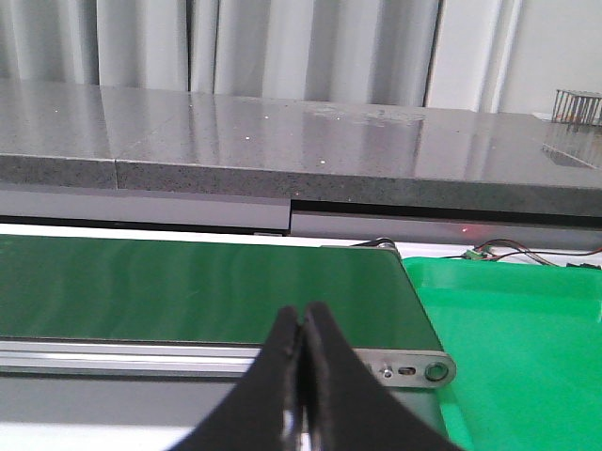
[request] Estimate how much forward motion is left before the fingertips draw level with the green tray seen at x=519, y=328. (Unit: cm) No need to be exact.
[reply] ~30 centimetres
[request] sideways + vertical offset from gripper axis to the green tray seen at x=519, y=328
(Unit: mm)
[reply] right 215 millimetres and down 198 millimetres
